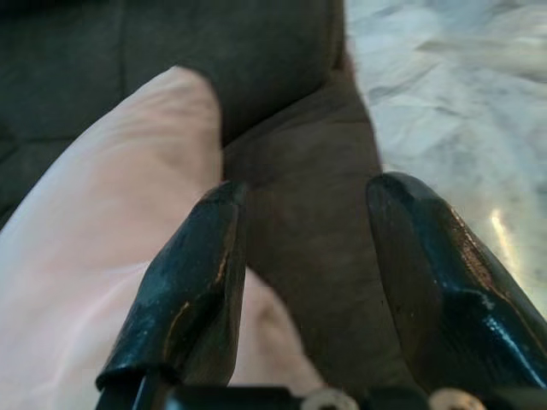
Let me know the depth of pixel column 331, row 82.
~53.6 centimetres
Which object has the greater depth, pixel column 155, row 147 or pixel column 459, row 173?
Pixel column 459, row 173
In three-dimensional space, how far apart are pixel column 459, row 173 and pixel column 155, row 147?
~103.3 centimetres
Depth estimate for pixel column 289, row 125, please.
~49.3 centimetres
